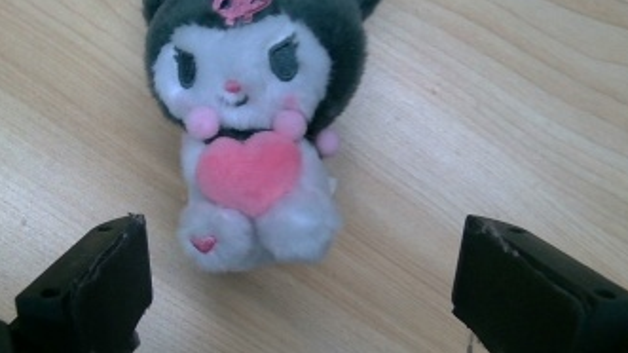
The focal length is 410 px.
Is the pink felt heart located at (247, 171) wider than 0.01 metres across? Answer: yep
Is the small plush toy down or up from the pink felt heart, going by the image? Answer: up
